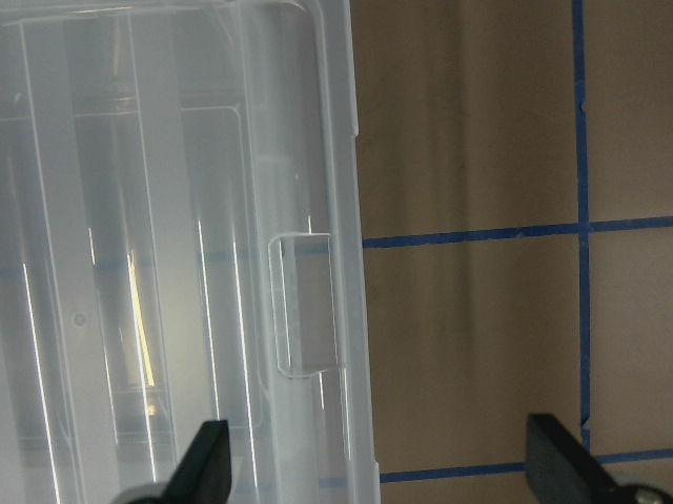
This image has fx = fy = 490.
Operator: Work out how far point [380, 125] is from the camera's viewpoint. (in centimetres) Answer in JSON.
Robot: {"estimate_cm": 44.5}
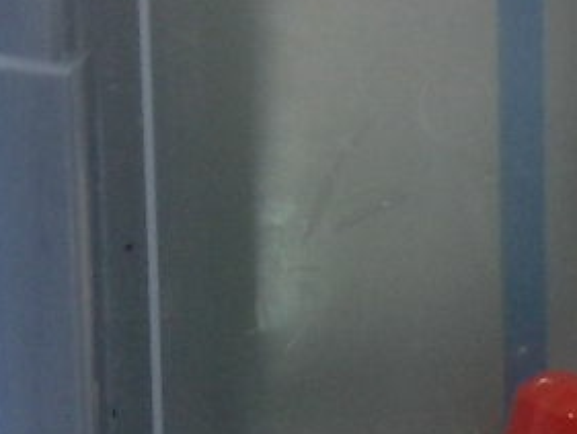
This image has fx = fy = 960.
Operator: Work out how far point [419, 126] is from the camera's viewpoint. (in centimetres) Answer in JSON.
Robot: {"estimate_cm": 22.0}
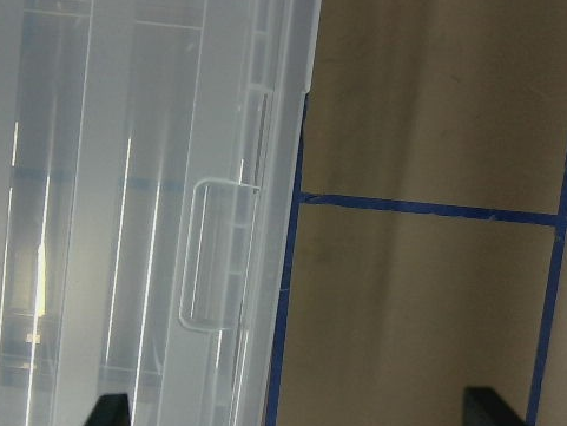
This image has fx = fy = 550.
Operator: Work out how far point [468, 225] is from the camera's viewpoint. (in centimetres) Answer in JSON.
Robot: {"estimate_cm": 48.6}
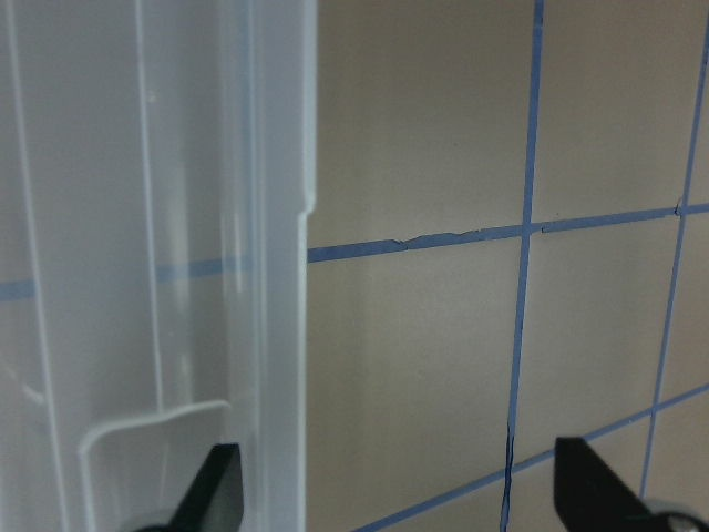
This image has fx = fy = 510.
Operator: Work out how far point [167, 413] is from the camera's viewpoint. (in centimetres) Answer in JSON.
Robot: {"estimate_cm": 32.0}
